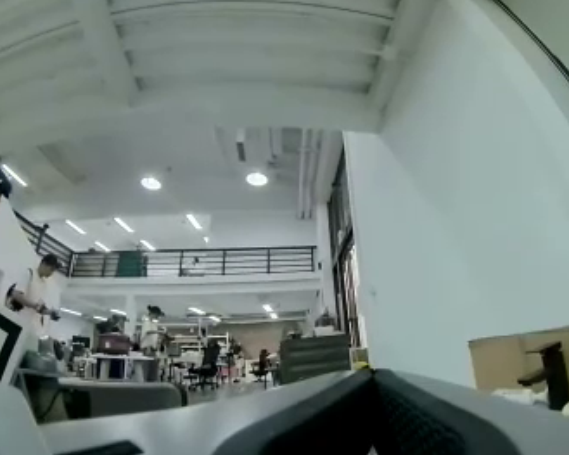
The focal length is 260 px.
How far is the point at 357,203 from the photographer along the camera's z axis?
9.290ft

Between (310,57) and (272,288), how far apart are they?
4222 millimetres

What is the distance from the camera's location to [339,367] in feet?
5.161

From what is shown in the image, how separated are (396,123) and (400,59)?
0.436m

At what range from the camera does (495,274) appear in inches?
27.45

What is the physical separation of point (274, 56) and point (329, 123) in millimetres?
634

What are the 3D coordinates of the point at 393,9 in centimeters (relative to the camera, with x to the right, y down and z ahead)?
(56.7, -141.9, 132.6)

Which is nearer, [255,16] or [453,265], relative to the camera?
[453,265]

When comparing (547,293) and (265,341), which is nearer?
(547,293)

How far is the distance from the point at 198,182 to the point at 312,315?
3.562m

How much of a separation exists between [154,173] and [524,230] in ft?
19.944

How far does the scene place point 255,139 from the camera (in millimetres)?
4805

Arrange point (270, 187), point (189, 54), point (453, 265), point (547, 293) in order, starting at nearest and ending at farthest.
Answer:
point (547, 293) → point (453, 265) → point (189, 54) → point (270, 187)

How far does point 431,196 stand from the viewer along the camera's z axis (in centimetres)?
118.6

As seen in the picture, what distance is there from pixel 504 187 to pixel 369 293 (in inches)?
71.67

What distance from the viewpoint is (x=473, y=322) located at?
80.7 cm

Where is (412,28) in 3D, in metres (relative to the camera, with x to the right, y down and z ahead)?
(0.664, -1.235, 1.259)

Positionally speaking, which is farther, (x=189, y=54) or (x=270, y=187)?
(x=270, y=187)

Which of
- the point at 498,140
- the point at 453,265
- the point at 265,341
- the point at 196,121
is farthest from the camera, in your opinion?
the point at 265,341

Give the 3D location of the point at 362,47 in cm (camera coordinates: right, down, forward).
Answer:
(42.3, -118.9, 150.3)

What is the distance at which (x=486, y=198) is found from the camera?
29.81 inches

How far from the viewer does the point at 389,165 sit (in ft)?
5.920

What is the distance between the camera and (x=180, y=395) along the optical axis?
176 mm
